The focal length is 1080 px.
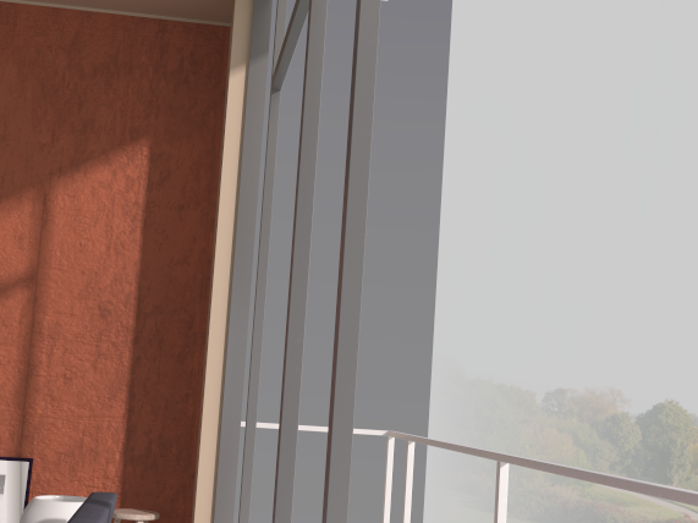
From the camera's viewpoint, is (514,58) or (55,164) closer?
(55,164)

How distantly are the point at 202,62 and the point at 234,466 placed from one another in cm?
215

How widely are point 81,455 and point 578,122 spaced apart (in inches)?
721

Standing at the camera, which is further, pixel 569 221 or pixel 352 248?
pixel 569 221

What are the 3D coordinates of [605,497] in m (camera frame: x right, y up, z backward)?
(4.94, -4.55, -20.88)

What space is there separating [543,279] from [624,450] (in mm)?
3757

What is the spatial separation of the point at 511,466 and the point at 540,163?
624cm

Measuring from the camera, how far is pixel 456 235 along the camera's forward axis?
23302mm

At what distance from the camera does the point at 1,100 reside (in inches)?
218

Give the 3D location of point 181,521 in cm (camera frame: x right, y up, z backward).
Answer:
(-85, -131, -544)

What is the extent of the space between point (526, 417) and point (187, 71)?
56.8ft

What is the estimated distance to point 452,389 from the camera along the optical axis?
22.8 m

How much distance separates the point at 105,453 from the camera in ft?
17.8

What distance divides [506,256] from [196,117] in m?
17.4

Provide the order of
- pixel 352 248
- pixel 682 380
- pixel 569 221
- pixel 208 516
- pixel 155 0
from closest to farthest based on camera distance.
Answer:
pixel 352 248
pixel 208 516
pixel 155 0
pixel 682 380
pixel 569 221

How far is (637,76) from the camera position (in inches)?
857

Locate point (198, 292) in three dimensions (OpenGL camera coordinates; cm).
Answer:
(-78, -16, -558)

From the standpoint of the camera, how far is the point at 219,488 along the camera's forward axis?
193 inches

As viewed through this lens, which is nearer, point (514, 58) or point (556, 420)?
point (556, 420)

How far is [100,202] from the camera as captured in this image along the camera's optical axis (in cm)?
556

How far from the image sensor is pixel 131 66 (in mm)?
5665

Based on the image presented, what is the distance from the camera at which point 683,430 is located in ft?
66.7

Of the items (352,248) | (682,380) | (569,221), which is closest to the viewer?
(352,248)
